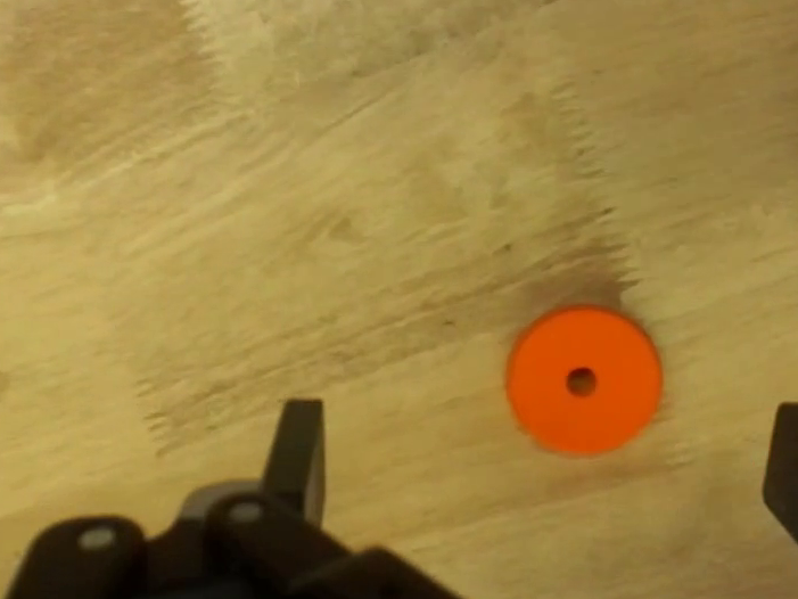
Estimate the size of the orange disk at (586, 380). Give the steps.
Physical size ≈ 3.8 cm
Edge pixels: (507, 380), (661, 380)
Size in the image = 661 - 507 = 154 px
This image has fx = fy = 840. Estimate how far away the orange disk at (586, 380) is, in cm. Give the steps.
Distance = focal length × physical size / size in the image = 840 × 3.8 / 154 = 20.7 cm
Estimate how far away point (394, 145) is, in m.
0.213
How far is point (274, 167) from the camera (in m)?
0.217
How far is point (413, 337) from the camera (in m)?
0.219
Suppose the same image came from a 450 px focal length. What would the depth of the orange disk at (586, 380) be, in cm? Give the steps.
Distance = focal length × physical size / size in the image = 450 × 3.8 / 154 = 11.1 cm
